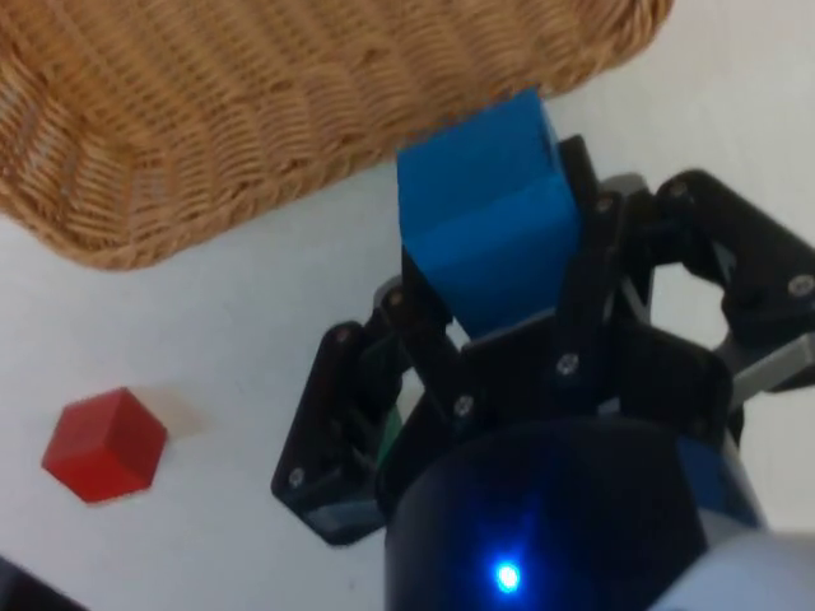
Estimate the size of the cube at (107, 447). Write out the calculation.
Physical span ~ 7.7 cm
Opposite edges: (64, 411), (150, 482)
Span in pixels = sqrt((150 - 64)**2 + (482 - 411)**2) = 112 px
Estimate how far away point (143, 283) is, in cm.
45.2
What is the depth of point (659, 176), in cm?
40.2
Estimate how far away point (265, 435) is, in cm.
54.1
